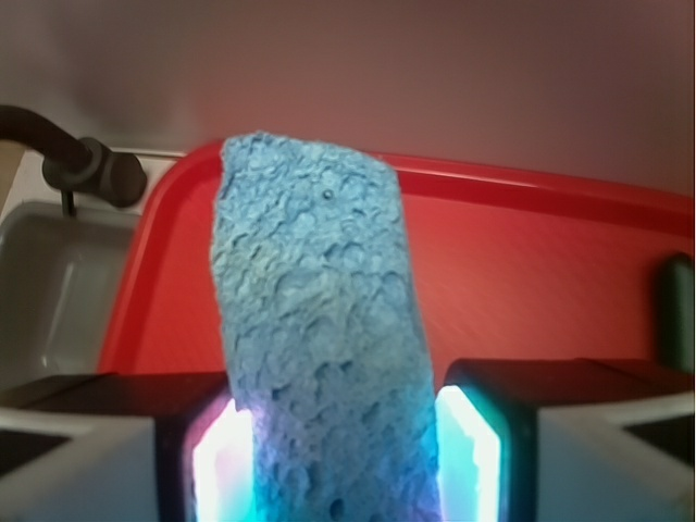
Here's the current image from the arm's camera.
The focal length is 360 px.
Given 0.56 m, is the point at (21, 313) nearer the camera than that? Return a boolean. true
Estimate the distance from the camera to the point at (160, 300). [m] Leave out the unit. 0.258
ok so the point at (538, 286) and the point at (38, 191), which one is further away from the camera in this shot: point at (38, 191)
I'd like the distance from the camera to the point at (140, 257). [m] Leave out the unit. 0.252
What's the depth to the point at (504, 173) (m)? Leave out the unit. 0.229
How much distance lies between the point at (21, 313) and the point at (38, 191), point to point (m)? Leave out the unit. 0.110
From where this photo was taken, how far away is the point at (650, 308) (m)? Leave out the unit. 0.208
